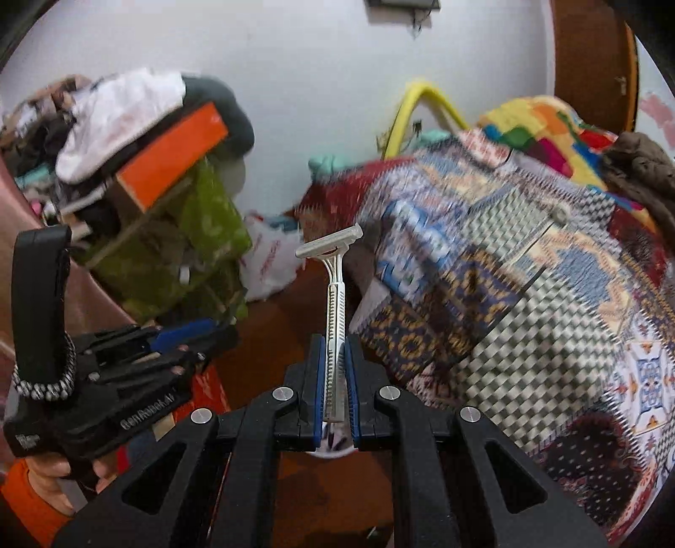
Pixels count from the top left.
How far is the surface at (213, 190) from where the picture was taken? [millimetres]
Around 538 millimetres.
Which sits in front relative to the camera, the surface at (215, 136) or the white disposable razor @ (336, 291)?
Pretty sure it's the white disposable razor @ (336, 291).
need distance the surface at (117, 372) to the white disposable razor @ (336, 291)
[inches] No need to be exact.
approx 5 inches
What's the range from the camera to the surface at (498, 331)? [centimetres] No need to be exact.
Close to 28 centimetres.
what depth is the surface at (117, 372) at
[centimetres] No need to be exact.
That's 9 centimetres.
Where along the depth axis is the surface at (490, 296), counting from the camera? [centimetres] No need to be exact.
Its depth is about 30 centimetres.
